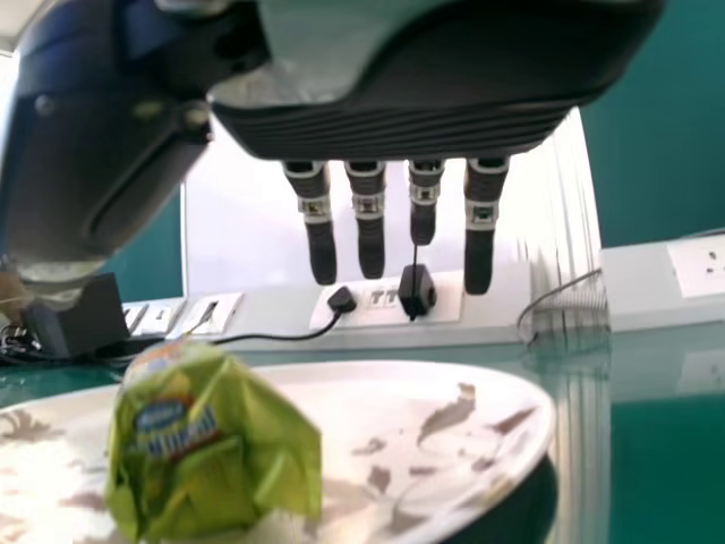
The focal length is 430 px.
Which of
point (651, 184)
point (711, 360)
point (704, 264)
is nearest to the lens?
point (711, 360)

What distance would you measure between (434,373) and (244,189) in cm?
62.0

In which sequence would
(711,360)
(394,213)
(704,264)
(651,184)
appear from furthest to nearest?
(394,213) > (651,184) > (704,264) > (711,360)

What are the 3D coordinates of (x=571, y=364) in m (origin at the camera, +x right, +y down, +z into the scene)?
(0.145, 0.072, 0.314)

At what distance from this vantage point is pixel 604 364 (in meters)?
0.29

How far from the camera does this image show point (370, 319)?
55.8 centimetres

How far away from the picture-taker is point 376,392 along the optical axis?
0.913 feet

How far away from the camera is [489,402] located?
20.2cm

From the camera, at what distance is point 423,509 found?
0.10 meters

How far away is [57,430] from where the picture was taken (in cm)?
18.6

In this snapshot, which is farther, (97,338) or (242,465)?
(97,338)

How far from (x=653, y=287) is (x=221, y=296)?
2.234 ft

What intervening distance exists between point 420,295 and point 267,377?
0.23 metres

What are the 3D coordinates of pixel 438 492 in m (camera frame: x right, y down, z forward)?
(0.015, 0.064, 0.114)

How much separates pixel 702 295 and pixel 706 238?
0.09 meters

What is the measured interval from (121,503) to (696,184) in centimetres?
62.4

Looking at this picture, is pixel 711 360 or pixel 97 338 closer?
pixel 711 360

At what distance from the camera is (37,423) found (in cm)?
18.2

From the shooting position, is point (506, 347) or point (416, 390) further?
point (506, 347)

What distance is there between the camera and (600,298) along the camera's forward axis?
476 mm

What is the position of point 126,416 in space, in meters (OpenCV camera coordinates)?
(-0.059, 0.033, 0.083)

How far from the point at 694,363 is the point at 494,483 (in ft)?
0.78

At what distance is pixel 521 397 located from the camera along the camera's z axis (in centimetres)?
18.2
